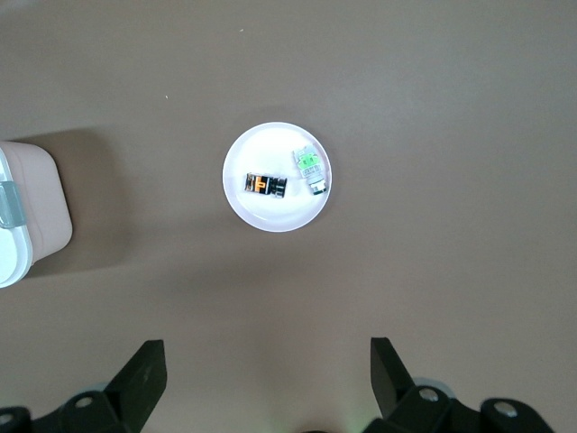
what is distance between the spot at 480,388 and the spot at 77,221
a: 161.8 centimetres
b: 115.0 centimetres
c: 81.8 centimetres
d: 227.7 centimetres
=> c
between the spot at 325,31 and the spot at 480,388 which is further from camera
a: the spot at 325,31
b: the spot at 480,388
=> b
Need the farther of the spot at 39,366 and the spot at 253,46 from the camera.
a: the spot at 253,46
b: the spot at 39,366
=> b
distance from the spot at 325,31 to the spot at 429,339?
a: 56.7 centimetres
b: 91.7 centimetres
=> a
